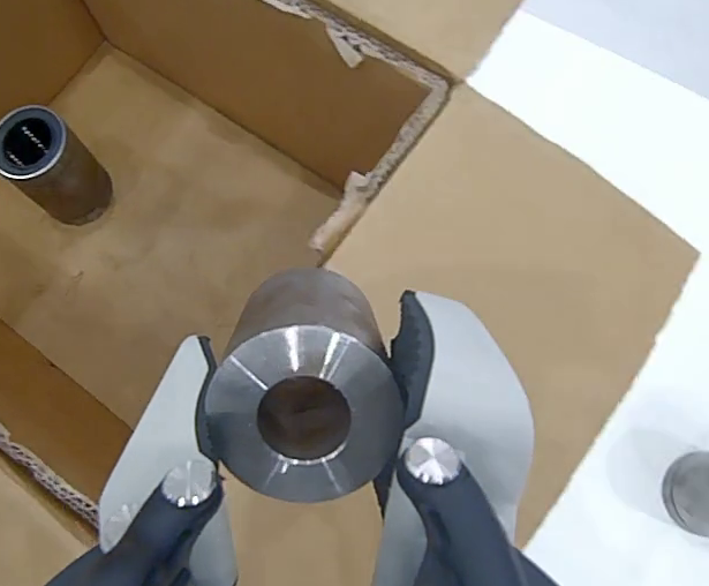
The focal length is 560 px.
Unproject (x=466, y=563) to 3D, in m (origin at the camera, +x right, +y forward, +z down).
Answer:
(0.015, 0.071, 0.036)

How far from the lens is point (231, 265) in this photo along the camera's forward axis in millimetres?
377

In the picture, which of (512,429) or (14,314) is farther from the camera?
(14,314)

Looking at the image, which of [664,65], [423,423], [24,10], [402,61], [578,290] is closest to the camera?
[423,423]

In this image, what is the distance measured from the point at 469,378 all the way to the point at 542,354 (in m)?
0.126

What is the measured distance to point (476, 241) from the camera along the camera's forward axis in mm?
218

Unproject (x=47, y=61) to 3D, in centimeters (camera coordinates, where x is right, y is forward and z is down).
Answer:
(-22.6, 39.8, -17.0)

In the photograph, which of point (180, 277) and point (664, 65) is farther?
point (664, 65)

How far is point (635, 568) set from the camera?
323mm

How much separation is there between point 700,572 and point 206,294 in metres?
0.361

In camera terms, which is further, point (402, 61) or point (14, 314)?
point (14, 314)

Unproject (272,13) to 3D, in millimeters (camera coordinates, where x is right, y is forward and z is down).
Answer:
(-40, 267, -132)

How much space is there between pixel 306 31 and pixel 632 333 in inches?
7.68

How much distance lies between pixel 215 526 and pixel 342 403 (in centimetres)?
3.0

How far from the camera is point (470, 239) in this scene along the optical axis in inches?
8.61

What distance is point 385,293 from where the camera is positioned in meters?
0.213

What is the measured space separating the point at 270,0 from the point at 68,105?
24.2 centimetres

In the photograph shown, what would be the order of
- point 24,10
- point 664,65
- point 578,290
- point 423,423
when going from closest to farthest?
point 423,423 < point 578,290 < point 24,10 < point 664,65

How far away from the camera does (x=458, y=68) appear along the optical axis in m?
0.237

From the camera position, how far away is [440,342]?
0.097 m

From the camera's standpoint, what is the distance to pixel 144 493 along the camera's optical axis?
3.35 inches

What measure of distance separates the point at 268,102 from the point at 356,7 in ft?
0.395

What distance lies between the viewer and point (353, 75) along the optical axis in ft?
0.887
